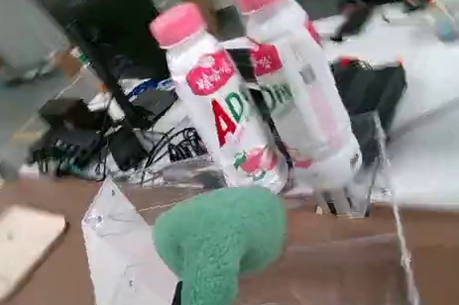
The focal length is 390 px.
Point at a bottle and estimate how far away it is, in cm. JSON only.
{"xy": [210, 86], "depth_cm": 31.5}
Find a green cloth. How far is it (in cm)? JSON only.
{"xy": [224, 233], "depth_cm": 14.3}
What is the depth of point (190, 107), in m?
0.33
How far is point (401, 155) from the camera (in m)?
0.63
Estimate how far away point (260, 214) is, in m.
0.16
